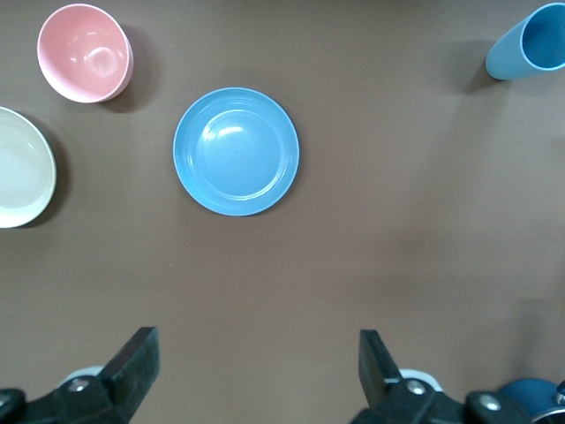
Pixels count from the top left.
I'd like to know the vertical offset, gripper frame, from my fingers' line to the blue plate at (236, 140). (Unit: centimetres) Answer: up by 13.1
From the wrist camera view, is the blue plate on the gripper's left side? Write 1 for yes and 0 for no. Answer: 1
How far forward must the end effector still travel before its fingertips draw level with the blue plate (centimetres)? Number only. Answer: 41.0
